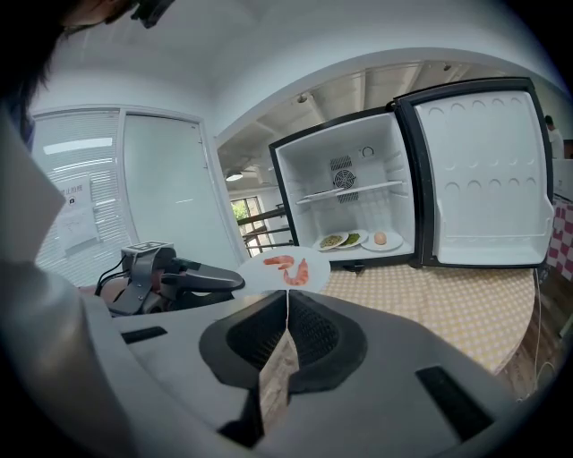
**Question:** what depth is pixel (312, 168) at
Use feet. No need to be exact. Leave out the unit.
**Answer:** 2

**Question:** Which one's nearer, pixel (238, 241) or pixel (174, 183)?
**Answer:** pixel (174, 183)

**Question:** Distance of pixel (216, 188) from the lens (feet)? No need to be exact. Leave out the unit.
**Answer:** 5

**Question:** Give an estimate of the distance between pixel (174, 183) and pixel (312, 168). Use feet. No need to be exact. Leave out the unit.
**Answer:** 5

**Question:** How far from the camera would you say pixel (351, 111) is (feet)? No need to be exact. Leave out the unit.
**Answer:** 11

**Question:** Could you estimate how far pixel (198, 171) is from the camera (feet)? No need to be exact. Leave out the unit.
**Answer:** 5

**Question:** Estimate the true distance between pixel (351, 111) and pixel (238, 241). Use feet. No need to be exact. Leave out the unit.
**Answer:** 16

